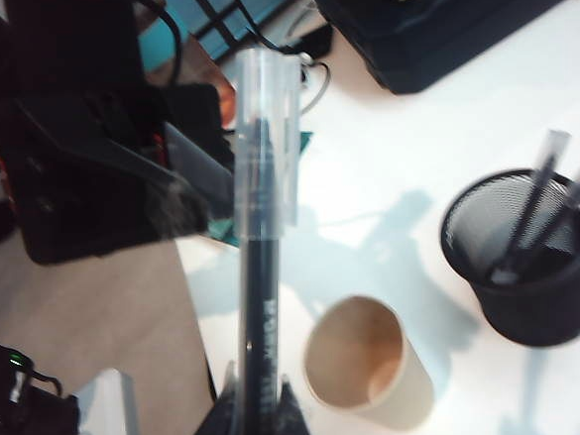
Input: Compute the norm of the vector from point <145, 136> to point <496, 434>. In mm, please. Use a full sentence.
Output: The actual distance between point <145, 136> and point <496, 434> is close to 295 millimeters.
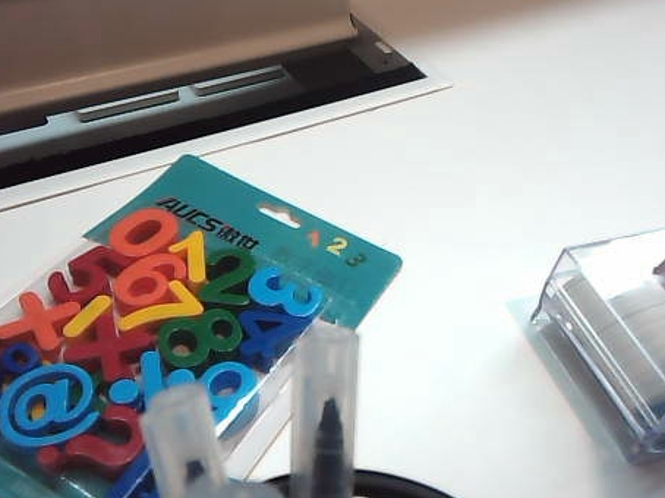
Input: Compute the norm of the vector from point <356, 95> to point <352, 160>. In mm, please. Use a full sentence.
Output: The actual distance between point <356, 95> and point <352, 160> is close to 63 millimeters.
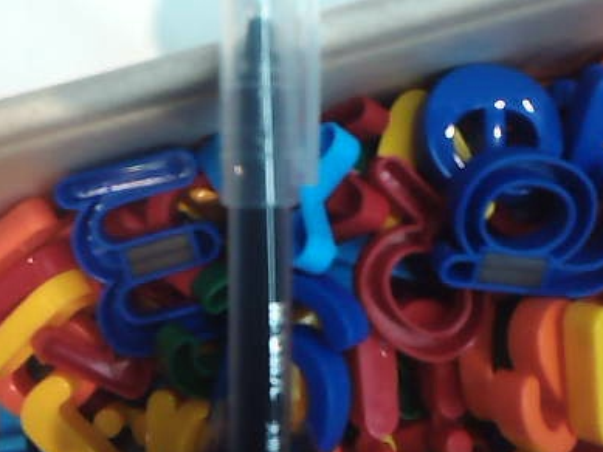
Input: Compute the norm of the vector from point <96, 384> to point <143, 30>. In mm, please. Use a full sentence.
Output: The actual distance between point <96, 384> and point <143, 30> is close to 70 millimeters.
